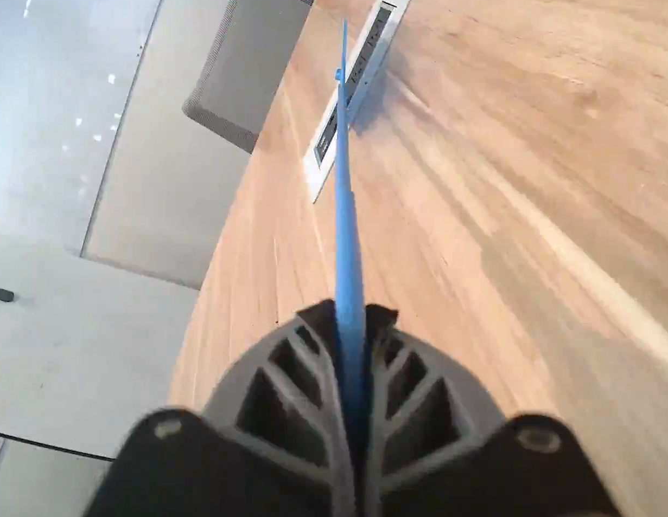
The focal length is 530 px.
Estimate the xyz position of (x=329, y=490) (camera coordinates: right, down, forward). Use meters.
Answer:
(-0.001, 0.033, 0.076)

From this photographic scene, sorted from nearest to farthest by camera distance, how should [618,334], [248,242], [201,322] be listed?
1. [618,334]
2. [248,242]
3. [201,322]

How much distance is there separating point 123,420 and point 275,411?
8.275 feet

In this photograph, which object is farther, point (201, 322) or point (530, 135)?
point (201, 322)

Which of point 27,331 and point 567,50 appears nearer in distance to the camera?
point 567,50

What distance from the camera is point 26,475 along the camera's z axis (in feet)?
7.275

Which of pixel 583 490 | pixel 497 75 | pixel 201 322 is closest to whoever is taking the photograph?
pixel 583 490

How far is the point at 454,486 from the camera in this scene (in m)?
0.070

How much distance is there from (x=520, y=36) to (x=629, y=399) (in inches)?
7.91

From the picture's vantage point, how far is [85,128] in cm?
283.7

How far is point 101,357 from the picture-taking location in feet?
8.372

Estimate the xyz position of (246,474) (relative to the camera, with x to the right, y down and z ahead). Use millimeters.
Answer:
(-12, 30, 74)

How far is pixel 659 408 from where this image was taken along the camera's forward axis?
0.152m

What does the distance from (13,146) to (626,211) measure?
333.5 centimetres

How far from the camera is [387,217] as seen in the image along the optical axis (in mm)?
373

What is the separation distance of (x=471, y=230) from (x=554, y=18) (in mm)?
117

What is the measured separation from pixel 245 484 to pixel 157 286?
126.85 inches

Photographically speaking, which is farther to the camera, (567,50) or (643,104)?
(567,50)

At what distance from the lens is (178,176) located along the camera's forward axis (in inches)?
120.99

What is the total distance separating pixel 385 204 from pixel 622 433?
0.247 m

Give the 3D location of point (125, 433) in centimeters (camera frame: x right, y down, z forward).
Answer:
(-89.9, 76.6, 230.3)

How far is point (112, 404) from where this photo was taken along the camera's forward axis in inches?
93.86

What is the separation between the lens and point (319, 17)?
0.892 m
